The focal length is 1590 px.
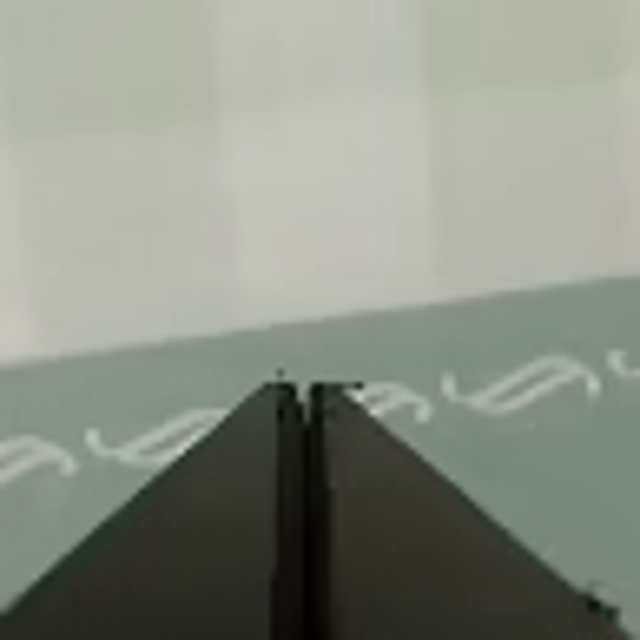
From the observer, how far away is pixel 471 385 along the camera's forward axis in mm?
317

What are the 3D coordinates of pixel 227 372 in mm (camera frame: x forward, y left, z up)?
(308, 18, -10)

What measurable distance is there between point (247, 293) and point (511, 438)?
2.42 inches

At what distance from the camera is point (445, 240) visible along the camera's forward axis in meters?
0.310

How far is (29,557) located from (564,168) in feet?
0.420

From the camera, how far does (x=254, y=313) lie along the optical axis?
307 millimetres

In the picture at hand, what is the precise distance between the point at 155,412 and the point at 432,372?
0.180 ft

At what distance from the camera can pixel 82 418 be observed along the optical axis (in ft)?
1.001

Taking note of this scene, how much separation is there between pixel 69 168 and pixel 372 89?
0.059 m

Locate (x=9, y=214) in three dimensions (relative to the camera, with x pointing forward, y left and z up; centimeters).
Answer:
(29.5, 5.8, 2.0)

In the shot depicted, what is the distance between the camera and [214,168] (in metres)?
0.300

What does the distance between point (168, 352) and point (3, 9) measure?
0.072 m

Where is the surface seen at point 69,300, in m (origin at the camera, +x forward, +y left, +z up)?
(0.300, 0.047, 0.004)

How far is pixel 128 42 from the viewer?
29.2 centimetres

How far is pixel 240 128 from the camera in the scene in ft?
0.980

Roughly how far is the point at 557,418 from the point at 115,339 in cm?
9.0

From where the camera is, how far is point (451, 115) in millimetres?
305

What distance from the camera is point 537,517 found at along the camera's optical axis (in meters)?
0.324
